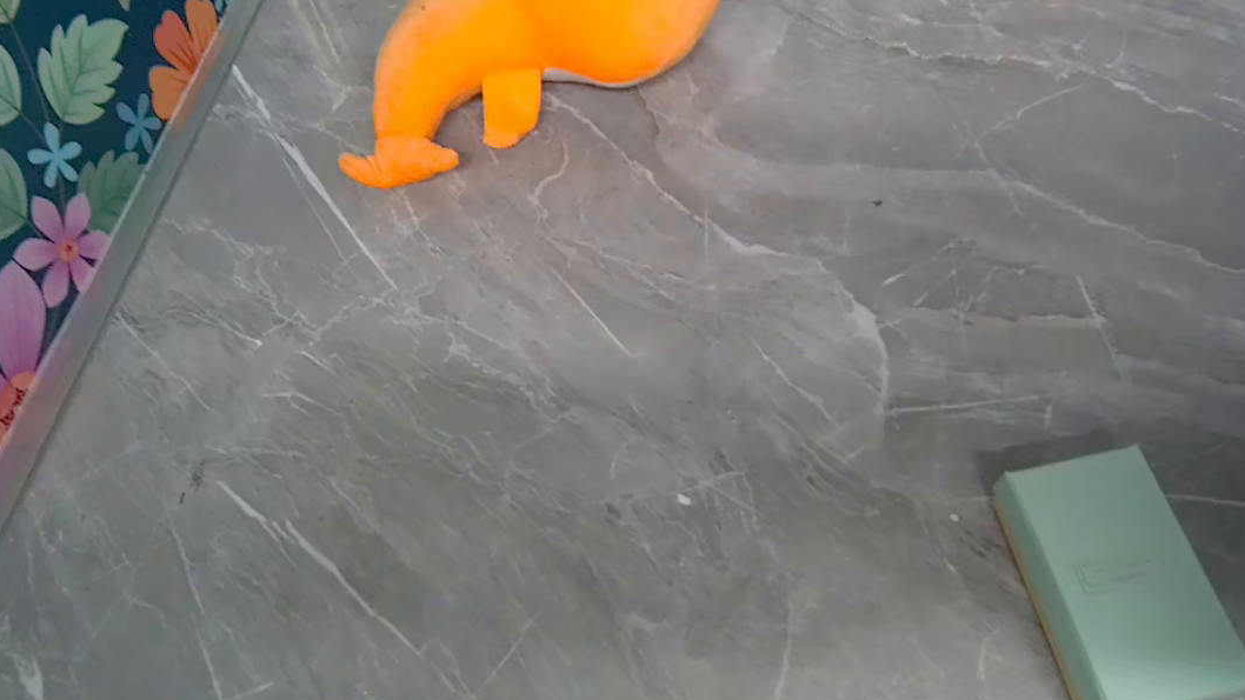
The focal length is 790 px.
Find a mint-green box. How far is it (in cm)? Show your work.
Pixel: (1142, 637)
Endpoints: (1039, 616), (1193, 554)
Apparent size = sqrt((1193 - 1039)^2 + (616 - 554)^2) = 166 px
Physical size ≈ 5.7 cm
Distance = focal length * physical size / apparent size = 790 * 5.7 / 166 = 27.1 cm
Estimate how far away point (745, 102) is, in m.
0.435
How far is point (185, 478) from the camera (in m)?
0.354
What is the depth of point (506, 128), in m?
0.425
